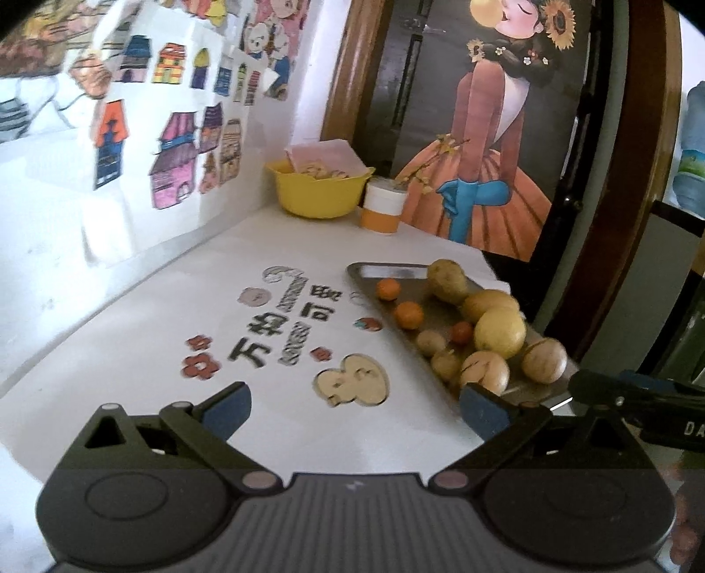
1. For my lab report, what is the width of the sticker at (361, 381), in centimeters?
6.4cm
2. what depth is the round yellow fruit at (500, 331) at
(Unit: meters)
0.302m
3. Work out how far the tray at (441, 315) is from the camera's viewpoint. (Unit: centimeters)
39.3cm
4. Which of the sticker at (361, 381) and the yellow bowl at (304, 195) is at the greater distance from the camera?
The yellow bowl
